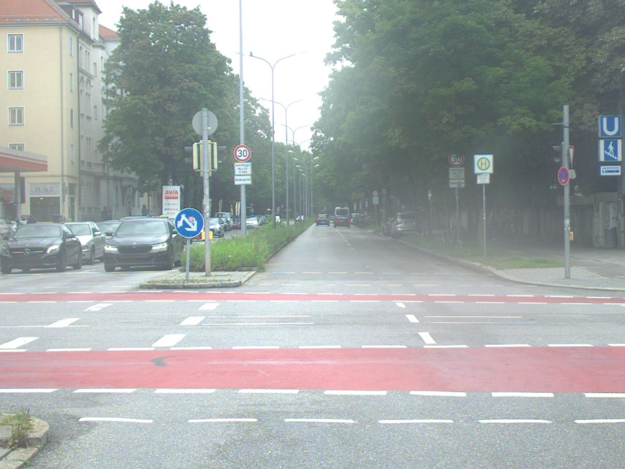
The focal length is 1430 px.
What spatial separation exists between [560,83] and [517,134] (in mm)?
2594

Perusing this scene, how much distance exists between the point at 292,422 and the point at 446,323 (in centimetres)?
901

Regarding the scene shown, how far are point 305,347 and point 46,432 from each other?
6.96 metres

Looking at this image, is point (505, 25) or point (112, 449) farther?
point (505, 25)

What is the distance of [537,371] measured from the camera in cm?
1361

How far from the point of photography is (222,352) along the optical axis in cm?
1545

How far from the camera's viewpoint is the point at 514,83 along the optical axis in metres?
45.7

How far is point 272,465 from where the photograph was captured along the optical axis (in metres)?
8.66

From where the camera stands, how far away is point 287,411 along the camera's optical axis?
1073 cm

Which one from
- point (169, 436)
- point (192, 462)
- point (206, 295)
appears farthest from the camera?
point (206, 295)

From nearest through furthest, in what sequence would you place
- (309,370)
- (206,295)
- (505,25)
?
(309,370)
(206,295)
(505,25)

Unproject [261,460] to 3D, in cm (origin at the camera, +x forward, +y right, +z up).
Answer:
(876, -31, -137)

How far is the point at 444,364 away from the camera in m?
14.1

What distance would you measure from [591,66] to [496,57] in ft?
14.6

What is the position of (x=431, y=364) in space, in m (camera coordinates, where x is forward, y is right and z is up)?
(14.07, 1.17, -1.28)

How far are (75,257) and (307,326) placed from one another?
22.5 m

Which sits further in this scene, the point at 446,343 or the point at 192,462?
the point at 446,343

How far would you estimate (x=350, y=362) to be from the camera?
1440 cm

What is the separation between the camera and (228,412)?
35.3 ft

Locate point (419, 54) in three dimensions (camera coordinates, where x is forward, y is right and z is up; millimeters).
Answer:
(46695, 3496, 5865)

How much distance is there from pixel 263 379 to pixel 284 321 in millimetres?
6769

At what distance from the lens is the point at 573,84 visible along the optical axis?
45905mm
